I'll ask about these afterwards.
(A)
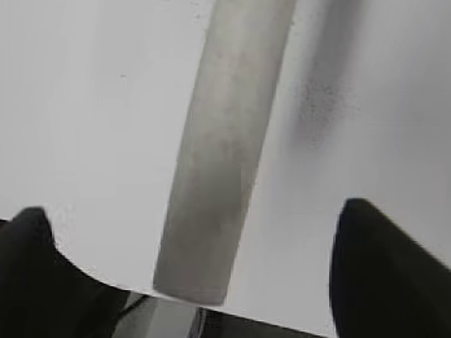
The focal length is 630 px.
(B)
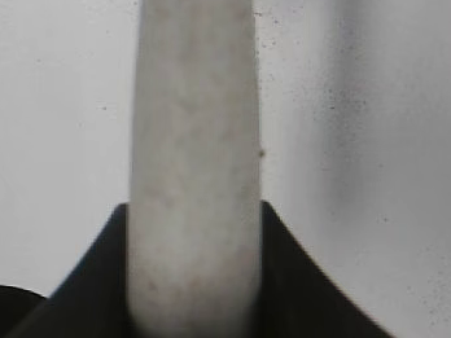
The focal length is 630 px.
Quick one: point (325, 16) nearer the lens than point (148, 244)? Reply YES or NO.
NO
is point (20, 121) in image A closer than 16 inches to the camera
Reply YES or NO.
YES
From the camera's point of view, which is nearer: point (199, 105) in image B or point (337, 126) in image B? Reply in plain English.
Of point (199, 105) in image B and point (337, 126) in image B, nearest the camera position is point (199, 105) in image B.
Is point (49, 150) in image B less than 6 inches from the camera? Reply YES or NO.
NO
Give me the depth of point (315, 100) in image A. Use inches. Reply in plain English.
The range from the camera to point (315, 100) in image A is 11.4 inches.
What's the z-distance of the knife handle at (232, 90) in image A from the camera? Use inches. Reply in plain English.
The image puts the knife handle at (232, 90) in image A at a depth of 5.4 inches.
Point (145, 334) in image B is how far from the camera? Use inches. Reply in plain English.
Relative to the camera, point (145, 334) in image B sits at a depth of 3.5 inches.
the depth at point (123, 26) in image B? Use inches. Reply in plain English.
From the lens, point (123, 26) in image B is about 10.2 inches away.
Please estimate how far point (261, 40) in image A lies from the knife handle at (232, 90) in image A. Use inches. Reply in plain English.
The knife handle at (232, 90) in image A lies at a distance from point (261, 40) in image A of about 0.5 inches.
